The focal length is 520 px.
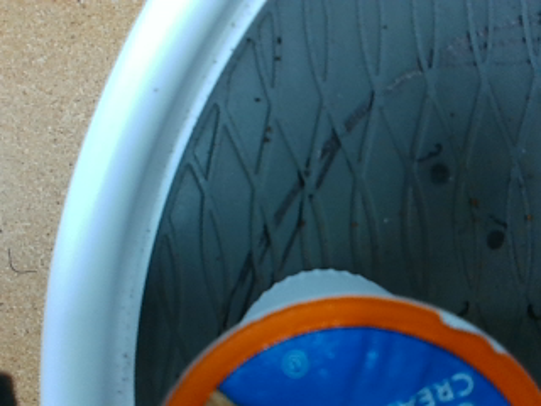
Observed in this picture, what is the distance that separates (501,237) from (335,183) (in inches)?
1.33

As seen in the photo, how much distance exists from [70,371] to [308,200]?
5.5 centimetres

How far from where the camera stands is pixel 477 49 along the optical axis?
97 millimetres

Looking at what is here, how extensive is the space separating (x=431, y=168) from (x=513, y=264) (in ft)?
0.08

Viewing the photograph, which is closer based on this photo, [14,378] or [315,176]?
[315,176]

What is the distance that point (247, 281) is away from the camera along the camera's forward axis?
10.4 centimetres

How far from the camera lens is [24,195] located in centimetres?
28.4

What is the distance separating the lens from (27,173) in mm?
282

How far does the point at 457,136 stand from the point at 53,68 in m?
0.24

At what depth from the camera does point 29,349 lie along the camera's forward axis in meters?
0.29

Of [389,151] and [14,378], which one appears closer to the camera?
[389,151]

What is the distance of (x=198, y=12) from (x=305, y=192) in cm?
3.8

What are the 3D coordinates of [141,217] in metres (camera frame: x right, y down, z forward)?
(-0.026, 0.003, 0.098)

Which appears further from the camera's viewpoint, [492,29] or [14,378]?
[14,378]

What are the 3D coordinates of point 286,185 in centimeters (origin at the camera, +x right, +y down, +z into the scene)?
(0.1, -0.3, 10.1)

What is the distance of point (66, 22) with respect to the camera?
0.895 feet

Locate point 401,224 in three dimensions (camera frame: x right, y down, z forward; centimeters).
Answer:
(2.4, 0.4, 10.1)

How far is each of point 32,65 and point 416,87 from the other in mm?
242

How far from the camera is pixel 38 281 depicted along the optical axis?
28.9 cm

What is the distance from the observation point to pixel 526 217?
0.330 ft

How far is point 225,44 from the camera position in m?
0.10
